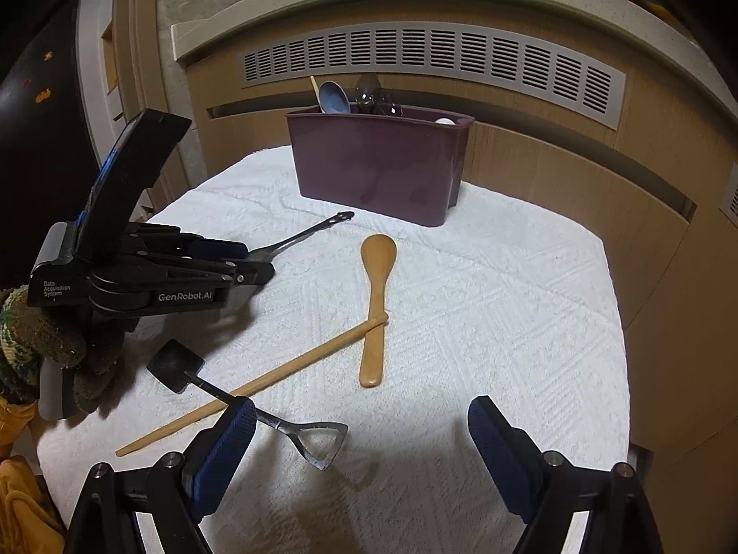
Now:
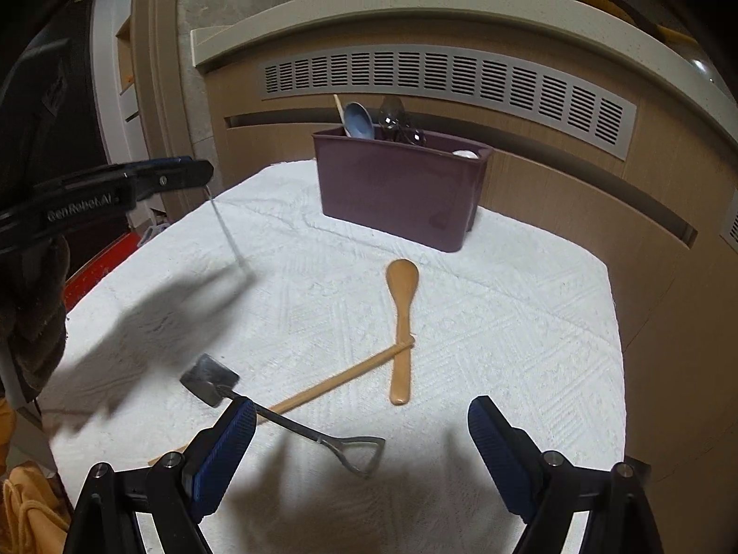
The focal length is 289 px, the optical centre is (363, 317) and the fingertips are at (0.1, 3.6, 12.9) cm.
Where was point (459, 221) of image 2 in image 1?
[441, 193]
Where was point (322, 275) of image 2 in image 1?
[295, 254]
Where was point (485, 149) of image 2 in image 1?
[465, 118]
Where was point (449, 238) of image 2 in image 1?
[430, 212]
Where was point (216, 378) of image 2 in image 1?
[182, 364]
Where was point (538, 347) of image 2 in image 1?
[528, 323]
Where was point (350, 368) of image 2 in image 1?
[317, 348]
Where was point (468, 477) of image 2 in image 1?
[449, 469]
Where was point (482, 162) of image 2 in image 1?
[461, 129]
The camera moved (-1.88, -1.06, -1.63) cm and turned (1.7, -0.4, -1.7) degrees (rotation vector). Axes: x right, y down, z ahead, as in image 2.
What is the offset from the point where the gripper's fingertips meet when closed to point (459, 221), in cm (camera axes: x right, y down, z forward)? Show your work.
Match in image 1: (441, 193)
Lens distortion: too large to triangulate
Depth ≈ 25.2 cm
Right of the camera ≈ 9.2 cm
Down from the camera ≈ -9.1 cm
Offset = (right, down, depth) − fingertips = (9.2, -9.1, 25.2) − (0.1, 3.6, 12.9) = (9.1, -12.7, 12.3) cm
Would closing now pinch that exact spot? no
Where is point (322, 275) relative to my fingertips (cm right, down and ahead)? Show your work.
Match in image 1: (295, 254)
Lens distortion: too large to triangulate
Depth ≈ 25.8 cm
Right of the camera = (x − centre x) × depth ÷ focal length = (322 − 363) × 25.8 ÷ 289 = -3.7 cm
Down from the camera = (y − centre y) × depth ÷ focal length = (275 − 317) × 25.8 ÷ 289 = -3.7 cm
Offset = (right, down, depth) − fingertips = (-3.7, -3.7, 25.8) − (0.1, 3.6, 12.9) = (-3.8, -7.3, 12.9) cm
Would closing now pinch that exact spot? no
